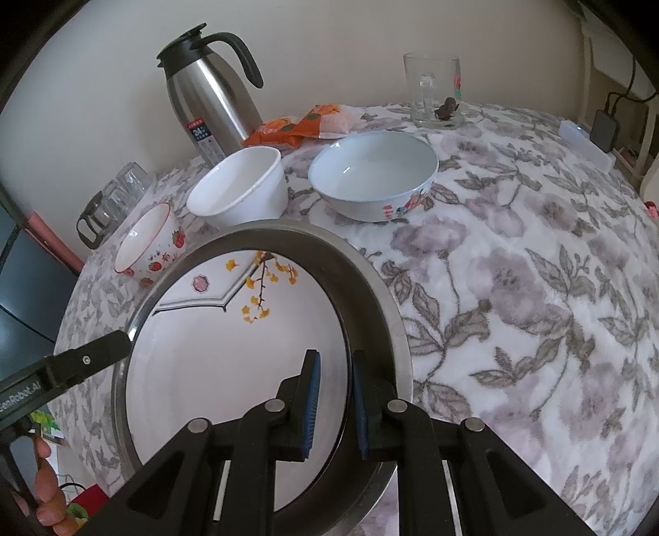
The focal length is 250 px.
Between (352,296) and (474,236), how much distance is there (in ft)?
0.456

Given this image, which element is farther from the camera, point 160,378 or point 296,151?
point 296,151

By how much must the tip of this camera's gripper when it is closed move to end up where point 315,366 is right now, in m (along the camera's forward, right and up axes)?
(-0.025, -0.009, 0.004)

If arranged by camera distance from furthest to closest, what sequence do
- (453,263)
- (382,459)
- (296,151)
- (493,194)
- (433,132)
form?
(296,151), (433,132), (493,194), (453,263), (382,459)

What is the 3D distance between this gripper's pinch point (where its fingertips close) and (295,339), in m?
0.037

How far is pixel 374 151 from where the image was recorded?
229 millimetres

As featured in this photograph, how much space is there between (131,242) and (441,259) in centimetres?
39.9

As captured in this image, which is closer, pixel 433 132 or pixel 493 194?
pixel 493 194

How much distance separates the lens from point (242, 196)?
20.5 cm

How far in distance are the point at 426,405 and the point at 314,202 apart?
0.226m

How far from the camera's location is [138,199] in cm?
46.5

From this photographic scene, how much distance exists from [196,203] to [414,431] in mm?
292

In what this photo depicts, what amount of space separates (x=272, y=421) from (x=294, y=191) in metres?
0.272

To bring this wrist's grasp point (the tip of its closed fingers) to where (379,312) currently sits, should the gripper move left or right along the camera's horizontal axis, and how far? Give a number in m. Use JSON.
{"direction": "right", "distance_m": 0.021}

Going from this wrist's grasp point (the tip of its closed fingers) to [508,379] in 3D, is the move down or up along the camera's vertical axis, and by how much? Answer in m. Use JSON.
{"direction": "down", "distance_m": 0.024}

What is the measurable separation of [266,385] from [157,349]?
0.342 feet

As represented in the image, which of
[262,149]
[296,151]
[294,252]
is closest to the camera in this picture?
[294,252]

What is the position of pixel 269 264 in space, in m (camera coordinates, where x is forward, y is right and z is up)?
(0.168, -0.044, 0.018)

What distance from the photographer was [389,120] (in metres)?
0.333

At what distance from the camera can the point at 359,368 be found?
10.3cm

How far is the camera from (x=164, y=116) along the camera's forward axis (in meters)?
0.400

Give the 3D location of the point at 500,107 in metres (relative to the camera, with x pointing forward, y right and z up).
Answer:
(0.304, 0.315, 0.345)

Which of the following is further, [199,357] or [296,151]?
[296,151]

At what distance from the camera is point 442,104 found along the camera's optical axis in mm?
261

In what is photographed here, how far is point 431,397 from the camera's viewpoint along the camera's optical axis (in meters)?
0.146

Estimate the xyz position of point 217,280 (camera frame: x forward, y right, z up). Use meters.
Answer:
(0.185, -0.092, 0.008)

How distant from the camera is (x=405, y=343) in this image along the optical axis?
11.1 centimetres
